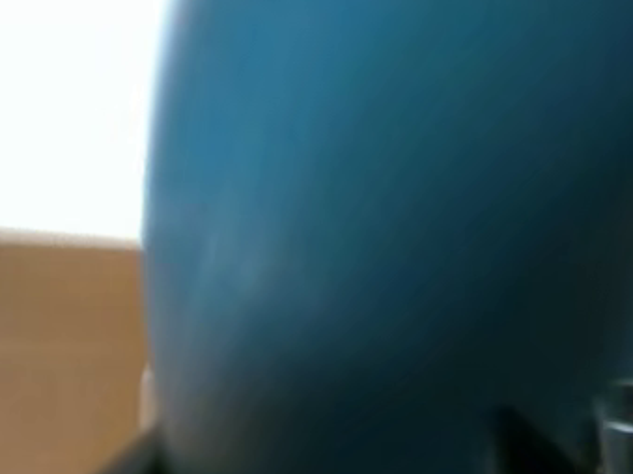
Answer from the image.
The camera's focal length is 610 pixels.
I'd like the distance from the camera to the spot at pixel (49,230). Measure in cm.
Somewhere near 92.9 centimetres.

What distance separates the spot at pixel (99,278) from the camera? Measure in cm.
The camera is 117.2 centimetres from the spot at pixel (99,278).

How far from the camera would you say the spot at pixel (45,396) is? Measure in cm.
Depth: 109.8 centimetres.

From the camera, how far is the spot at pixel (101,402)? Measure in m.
Looks like 1.135 metres.

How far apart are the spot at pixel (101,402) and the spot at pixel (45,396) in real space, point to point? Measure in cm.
Somewhere around 9.7 centimetres.

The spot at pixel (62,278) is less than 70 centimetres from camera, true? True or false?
False.

